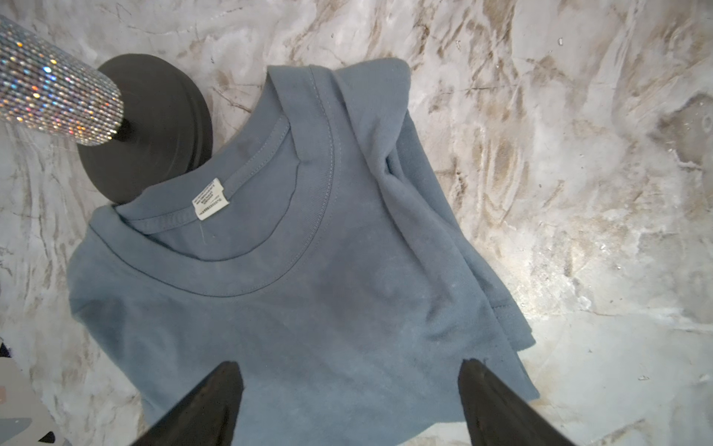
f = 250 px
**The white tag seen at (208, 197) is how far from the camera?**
~17.4 centimetres.

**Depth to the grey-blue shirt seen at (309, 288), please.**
~17.1 centimetres.

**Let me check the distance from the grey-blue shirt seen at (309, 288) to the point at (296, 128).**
~9.9 centimetres.

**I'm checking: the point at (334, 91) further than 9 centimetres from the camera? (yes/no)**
Yes.

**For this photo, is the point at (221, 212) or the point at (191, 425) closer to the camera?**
The point at (191, 425).

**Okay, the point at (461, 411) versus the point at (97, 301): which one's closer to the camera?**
The point at (461, 411).

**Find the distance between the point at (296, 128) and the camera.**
~15.5 centimetres.

